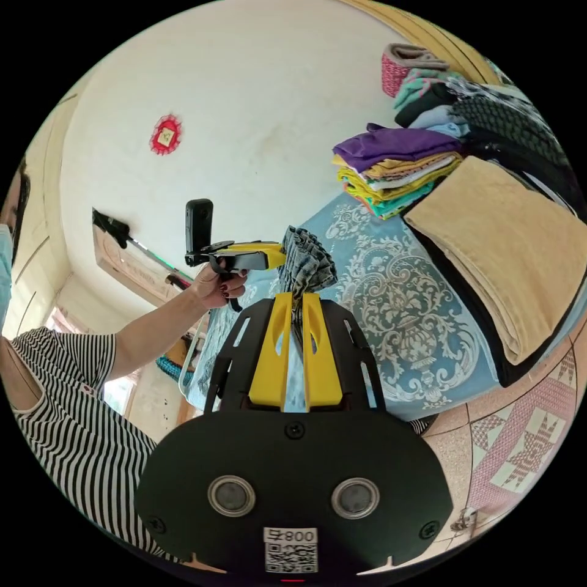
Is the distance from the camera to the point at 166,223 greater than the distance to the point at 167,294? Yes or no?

No

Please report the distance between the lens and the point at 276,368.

71 mm

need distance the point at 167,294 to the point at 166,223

1152 mm

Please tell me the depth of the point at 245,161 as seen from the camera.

759 mm

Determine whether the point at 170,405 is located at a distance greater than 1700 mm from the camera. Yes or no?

Yes

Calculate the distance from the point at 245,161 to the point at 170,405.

3784 mm

